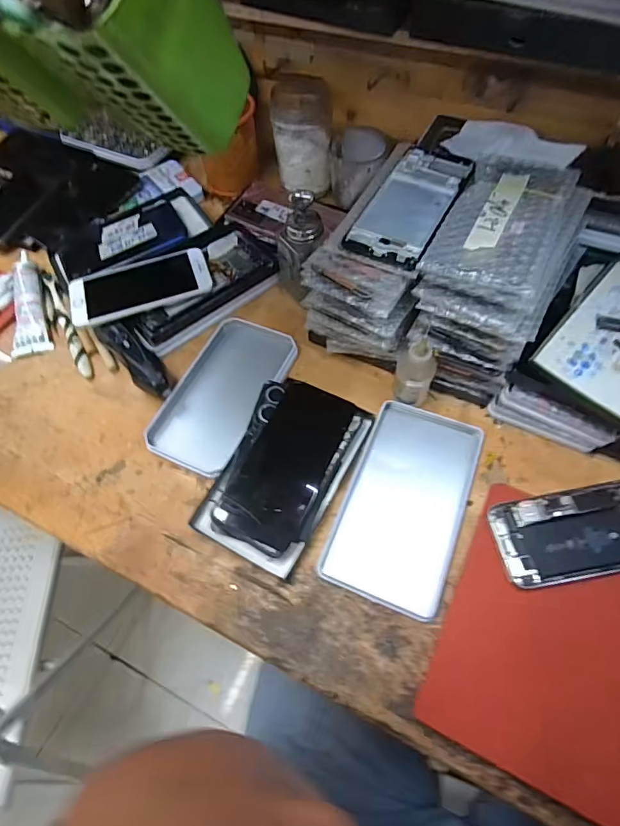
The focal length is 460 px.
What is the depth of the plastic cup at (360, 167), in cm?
58.5
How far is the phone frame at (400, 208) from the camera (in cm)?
42.7
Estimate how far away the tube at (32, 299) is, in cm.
55.0
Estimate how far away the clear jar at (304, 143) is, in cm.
59.6
